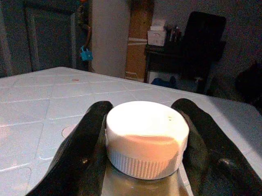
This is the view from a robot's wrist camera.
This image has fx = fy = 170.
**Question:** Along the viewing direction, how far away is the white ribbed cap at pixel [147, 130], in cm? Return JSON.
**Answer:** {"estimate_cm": 6.8}

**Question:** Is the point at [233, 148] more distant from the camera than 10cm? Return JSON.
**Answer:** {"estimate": false}

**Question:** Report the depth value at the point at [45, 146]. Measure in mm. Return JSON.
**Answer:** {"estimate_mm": 260}

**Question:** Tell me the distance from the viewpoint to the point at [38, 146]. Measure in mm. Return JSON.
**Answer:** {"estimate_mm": 258}

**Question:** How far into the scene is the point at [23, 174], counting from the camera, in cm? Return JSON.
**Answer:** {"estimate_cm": 21.0}

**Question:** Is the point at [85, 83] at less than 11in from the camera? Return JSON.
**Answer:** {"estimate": false}

